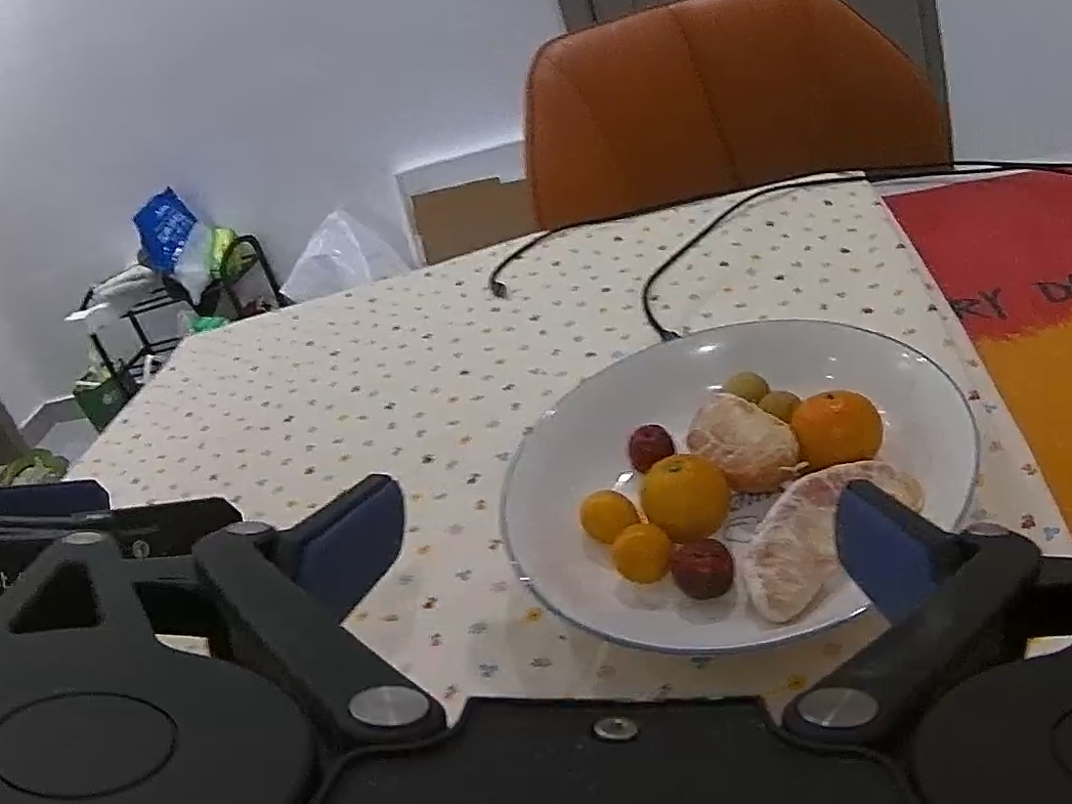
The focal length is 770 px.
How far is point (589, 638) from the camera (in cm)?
29.7
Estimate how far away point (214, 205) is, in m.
1.960
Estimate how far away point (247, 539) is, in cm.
8.9
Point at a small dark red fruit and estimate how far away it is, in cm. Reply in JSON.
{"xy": [704, 567], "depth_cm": 28.8}
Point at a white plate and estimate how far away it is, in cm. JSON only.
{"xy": [573, 452], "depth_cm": 37.1}
